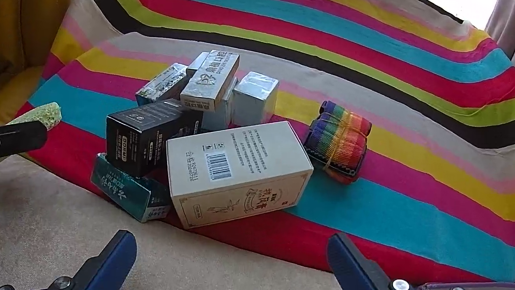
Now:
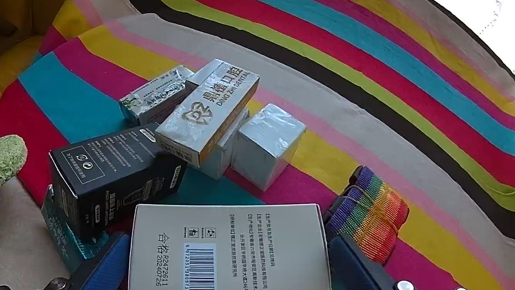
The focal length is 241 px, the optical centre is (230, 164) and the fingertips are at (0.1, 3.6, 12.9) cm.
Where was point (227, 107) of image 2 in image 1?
[223, 73]
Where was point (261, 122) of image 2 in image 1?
[247, 82]
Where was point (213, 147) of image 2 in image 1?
[220, 99]
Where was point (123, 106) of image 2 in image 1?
[140, 97]
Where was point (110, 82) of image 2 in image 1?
[118, 87]
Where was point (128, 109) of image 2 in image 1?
[144, 97]
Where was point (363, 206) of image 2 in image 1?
[333, 122]
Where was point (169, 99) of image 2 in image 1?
[175, 85]
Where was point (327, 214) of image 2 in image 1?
[309, 132]
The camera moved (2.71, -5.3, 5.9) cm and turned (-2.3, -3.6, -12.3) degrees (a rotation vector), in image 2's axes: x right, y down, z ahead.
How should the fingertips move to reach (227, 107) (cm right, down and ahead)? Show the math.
In image 1: (223, 73)
Lens distortion: too large to triangulate
Depth by eye ~ 14.2 cm
Right of the camera = (x - centre x) * depth / focal length = (227 - 230) * 14.2 / 241 = -0.2 cm
Down from the camera = (y - centre y) * depth / focal length = (107 - 164) * 14.2 / 241 = -3.4 cm
Offset = (right, down, depth) - fingertips = (-0.2, -3.4, 14.2) - (0.1, 3.6, 12.9) = (-0.3, -7.0, 1.3) cm
Is that point where the fingertips would close? no
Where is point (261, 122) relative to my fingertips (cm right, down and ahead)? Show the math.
In image 1: (247, 82)
Lens distortion: too large to triangulate
Depth by eye ~ 16.0 cm
Right of the camera = (x - centre x) * depth / focal length = (261 - 230) * 16.0 / 241 = 2.1 cm
Down from the camera = (y - centre y) * depth / focal length = (122 - 164) * 16.0 / 241 = -2.8 cm
Offset = (right, down, depth) - fingertips = (2.1, -2.8, 16.0) - (0.1, 3.6, 12.9) = (2.0, -6.4, 3.1) cm
Is that point where the fingertips would close? no
